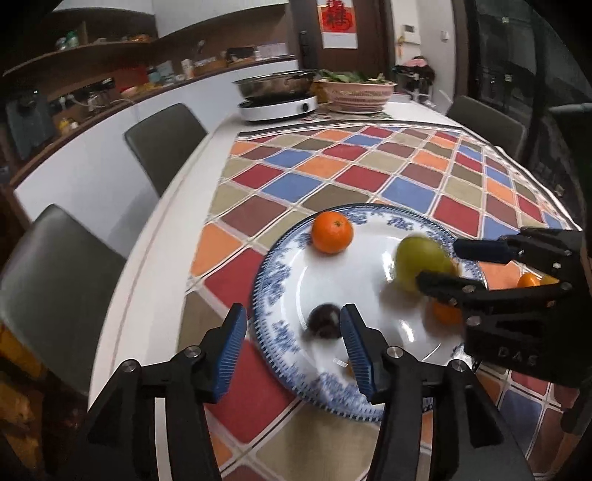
- distance camera the surface at (x=328, y=234)
Roughly is fine. Use a full sentence.
- From the viewpoint of this photo, the surface at (x=328, y=234) is 0.20 m away.
- If I'm looking through this camera, how far away is the surface at (x=471, y=332)? Roughly is fine. Use a full sentence.
- Measured from the camera, the surface at (x=471, y=332) is 0.07 m away.
- how far away is the surface at (x=388, y=74) from the camera in this shot
Roughly is fine. Use a full sentence.
- The distance between the lens and the surface at (x=388, y=74) is 1.57 m.
- How far is the surface at (x=455, y=93) from where the picture was taken? Roughly is fine. Tell me briefly.
- The depth of the surface at (x=455, y=93) is 1.13 m.
- What's the z-distance of the surface at (x=181, y=311) from the camera? Roughly is fine. Use a full sentence.
- The distance between the camera and the surface at (x=181, y=311) comes out to 0.20 m.
- In this picture, how far from the camera is the surface at (x=169, y=88)? Roughly is fine. Use a full sentence.
- In this image, the depth of the surface at (x=169, y=88) is roughly 1.08 m.
